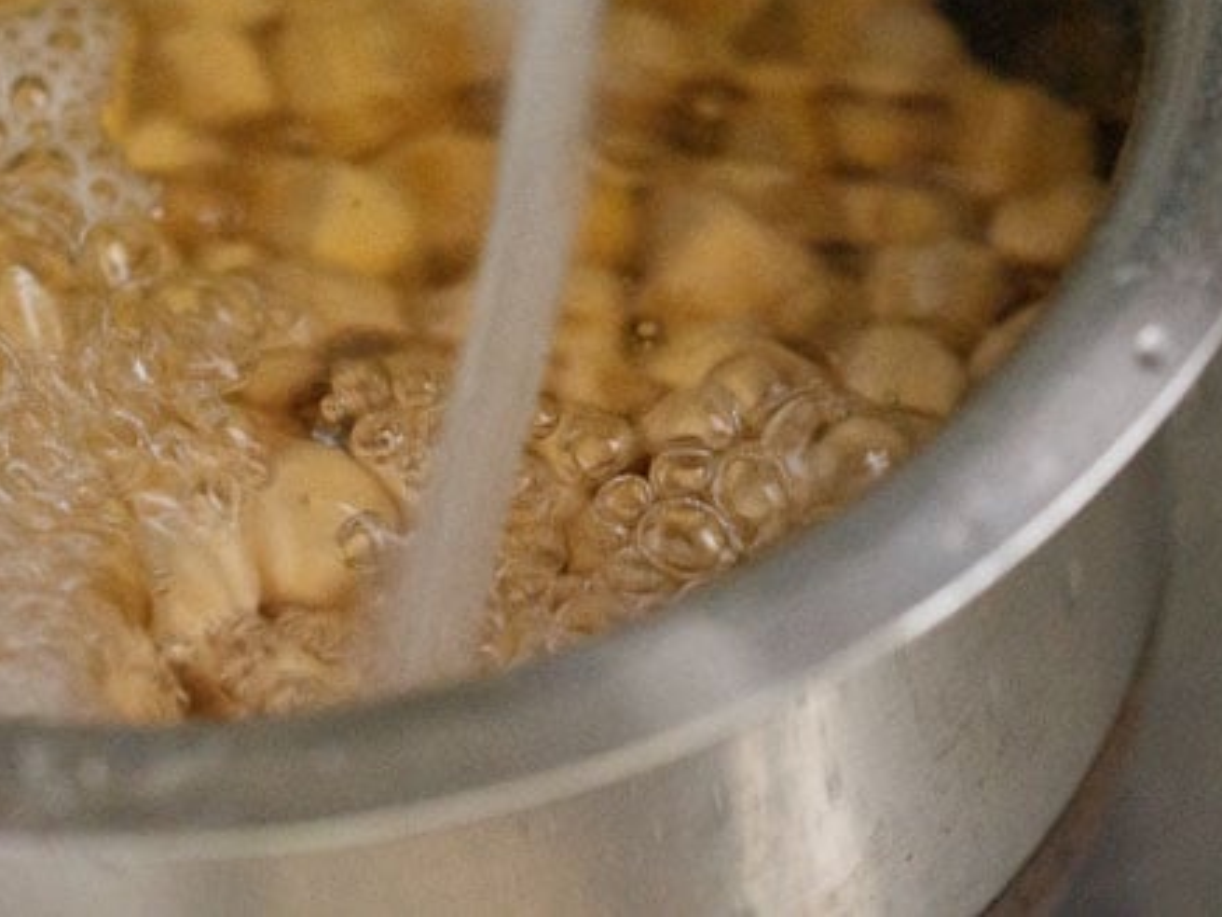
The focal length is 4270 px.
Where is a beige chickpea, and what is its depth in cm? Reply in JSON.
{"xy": [728, 264], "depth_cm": 27.4}
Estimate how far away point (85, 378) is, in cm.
26.8
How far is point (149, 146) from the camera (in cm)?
28.9
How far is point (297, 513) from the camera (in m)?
0.255
